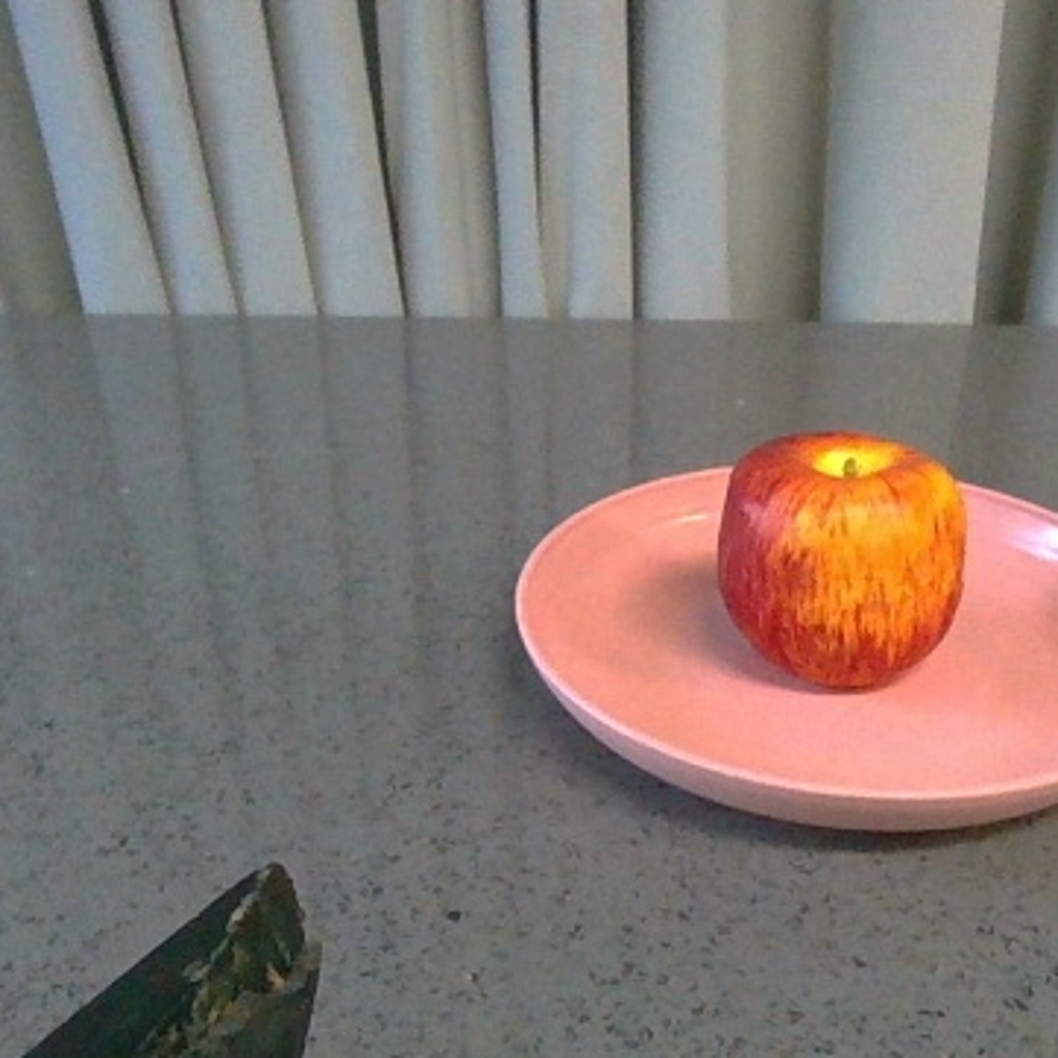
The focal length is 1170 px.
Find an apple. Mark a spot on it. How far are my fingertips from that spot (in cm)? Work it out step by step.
Where the fingertips would meet: at (770, 882), depth ≈ 10.2 cm
Apple: at (839, 523), depth ≈ 30.8 cm
Ahead = object depth - fingertip depth = 30.8 - 10.2 = 20.6 cm
Right of the fingertips ≈ 3.6 cm
Down from the fingertips ≈ -5.1 cm
Total distance = √(ahead² + right² + down²) = √(20.6² + 3.6² + (-5.1)²) = 21.5 cm
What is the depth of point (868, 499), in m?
0.309
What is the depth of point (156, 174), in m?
0.668
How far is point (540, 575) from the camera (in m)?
0.354
